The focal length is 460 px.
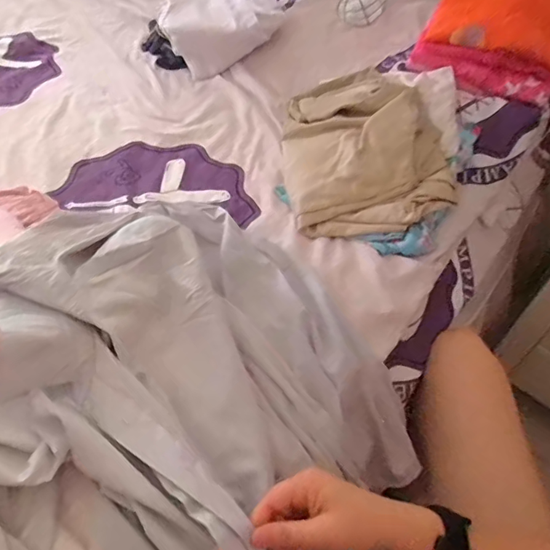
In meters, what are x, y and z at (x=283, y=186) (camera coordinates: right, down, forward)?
(0.014, -0.135, 0.700)

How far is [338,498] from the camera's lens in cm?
38.6

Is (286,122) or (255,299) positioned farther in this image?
(286,122)

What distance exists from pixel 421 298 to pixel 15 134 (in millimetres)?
700

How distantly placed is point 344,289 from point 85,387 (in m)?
0.318

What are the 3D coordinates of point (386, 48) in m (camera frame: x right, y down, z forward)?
(0.209, -0.423, 0.853)

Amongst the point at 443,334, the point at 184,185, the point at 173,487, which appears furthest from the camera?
the point at 184,185

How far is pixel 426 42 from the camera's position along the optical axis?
73.1 centimetres

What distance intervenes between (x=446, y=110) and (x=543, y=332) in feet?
1.458

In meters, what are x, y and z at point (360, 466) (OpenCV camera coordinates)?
(0.094, 0.210, 0.510)

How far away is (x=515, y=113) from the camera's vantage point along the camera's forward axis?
28.87 inches

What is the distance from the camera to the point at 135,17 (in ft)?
3.274

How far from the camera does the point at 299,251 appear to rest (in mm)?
619

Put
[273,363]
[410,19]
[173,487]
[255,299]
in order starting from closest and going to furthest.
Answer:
1. [173,487]
2. [273,363]
3. [255,299]
4. [410,19]

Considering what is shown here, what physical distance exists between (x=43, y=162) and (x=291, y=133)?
1.320 ft

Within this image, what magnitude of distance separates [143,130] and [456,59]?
0.526m

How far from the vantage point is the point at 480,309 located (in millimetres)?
904

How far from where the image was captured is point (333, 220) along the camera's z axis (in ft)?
2.144

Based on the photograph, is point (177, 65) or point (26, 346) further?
point (177, 65)

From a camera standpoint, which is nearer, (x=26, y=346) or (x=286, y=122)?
(x=26, y=346)

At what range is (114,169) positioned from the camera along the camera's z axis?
72.8cm

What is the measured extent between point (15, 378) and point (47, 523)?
0.429 ft

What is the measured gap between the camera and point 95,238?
51.9cm
